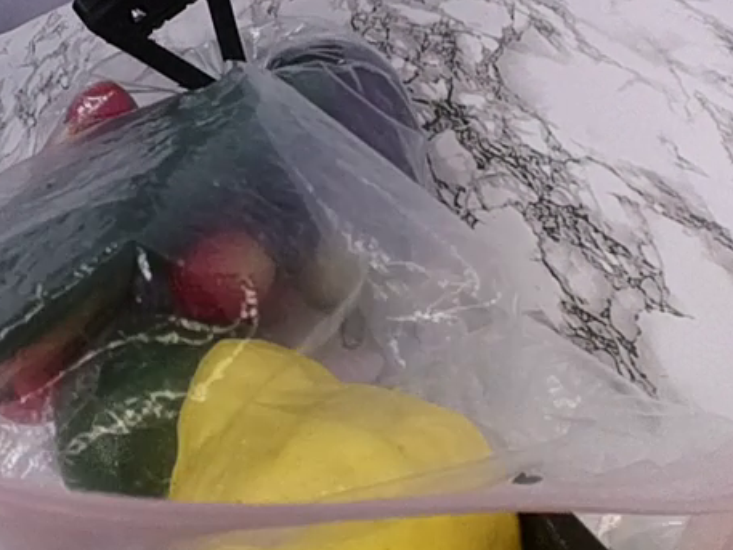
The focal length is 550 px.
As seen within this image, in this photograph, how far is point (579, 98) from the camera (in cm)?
29.5

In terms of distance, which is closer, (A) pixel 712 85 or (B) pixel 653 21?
(A) pixel 712 85

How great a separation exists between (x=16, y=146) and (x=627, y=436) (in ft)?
1.305

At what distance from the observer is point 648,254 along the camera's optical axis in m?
0.234

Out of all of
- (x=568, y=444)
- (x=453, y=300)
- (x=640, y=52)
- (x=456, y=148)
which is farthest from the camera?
(x=640, y=52)

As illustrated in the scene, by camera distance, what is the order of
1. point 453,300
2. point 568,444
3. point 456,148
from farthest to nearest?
1. point 456,148
2. point 453,300
3. point 568,444

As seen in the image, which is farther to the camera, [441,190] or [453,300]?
[441,190]

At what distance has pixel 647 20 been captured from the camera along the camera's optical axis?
0.337 m

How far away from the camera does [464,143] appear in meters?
0.281

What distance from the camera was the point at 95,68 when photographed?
0.368 m

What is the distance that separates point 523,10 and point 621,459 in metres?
0.305

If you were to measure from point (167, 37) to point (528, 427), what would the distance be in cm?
35.9

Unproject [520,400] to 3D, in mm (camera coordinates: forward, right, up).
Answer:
(198, 58, -46)

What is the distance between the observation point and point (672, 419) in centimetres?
19.0

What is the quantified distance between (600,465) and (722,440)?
6.0 cm

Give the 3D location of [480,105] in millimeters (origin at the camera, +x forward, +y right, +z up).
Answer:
(297, 65, 94)

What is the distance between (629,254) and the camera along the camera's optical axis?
0.771ft

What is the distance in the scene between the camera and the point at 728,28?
32.9cm

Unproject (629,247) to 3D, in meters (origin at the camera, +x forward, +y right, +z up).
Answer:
(0.237, 0.122, 0.011)

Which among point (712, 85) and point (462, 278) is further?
point (712, 85)

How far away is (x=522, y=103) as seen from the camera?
0.295 metres

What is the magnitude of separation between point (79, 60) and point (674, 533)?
0.485 metres

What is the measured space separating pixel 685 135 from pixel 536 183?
0.103 m
